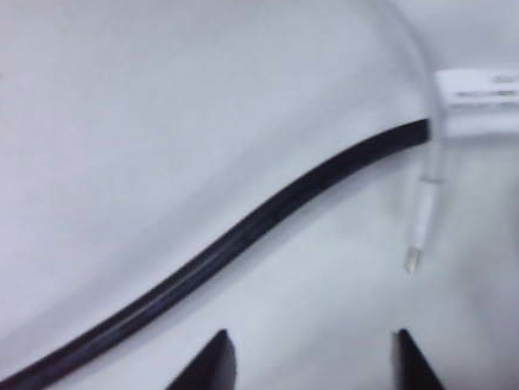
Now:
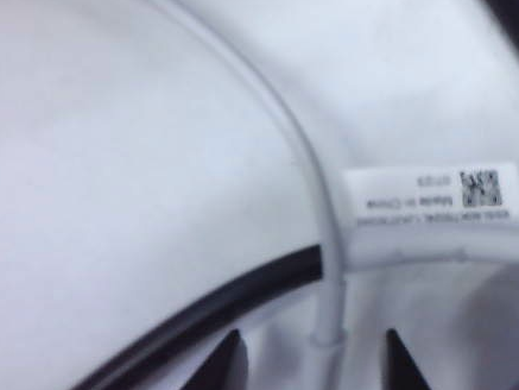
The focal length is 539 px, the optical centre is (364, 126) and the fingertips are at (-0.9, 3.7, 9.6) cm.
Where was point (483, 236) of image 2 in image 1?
out of view
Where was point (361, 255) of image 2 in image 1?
[456, 127]
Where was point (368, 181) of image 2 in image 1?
[457, 78]
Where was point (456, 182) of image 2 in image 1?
out of view
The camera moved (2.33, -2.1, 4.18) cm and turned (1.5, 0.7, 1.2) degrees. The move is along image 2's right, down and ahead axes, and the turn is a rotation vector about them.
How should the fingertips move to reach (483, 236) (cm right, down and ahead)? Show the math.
In image 1: out of view, so can't triangulate
Depth by eye ~ 10.0 cm
Right of the camera = (x - centre x) * depth / focal length = (483 - 364) * 10.0 / 539 = 2.2 cm
Down from the camera = (y - centre y) * depth / focal length = (236 - 126) * 10.0 / 539 = 2.0 cm
From the fingertips = (right, down, depth) - fingertips = (2.2, 2.0, 10.0) - (-0.9, 3.7, 9.6) = (3.1, -1.7, 0.4) cm
Would the fingertips close on that exact spot? maybe
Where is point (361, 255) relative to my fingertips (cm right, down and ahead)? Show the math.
In image 1: (456, 127)
Lens distortion: small
Corrected for the turn = (456, 127) rotated by (-1.5, -0.7, -1.2) degrees = (449, 139)
Shift in y = 139 - 255 = -116 px
Pixels from centre = 139 - 126 = 13 px
Depth = (focal length * move down - pixels from centre * move ahead) / shift = (539 * (-2.1) - 13 * 4.18) / (-116) = (-1131.9 - 54.34) / (-116) = -1186.24 / (-116) = 10.2 cm
Right of the camera = (x - centre x) * depth / focal length = (361 - 364) * 10.2 / 539 = -0.1 cm
Down from the camera = (y - centre y) * depth / focal length = (255 - 126) * 10.2 / 539 = 2.4 cm
From the fingertips = (right, down, depth) - fingertips = (-0.1, 2.4, 10.2) - (-0.9, 3.7, 9.6) = (0.8, -1.3, 0.6) cm
Would the fingertips close on that exact spot? maybe
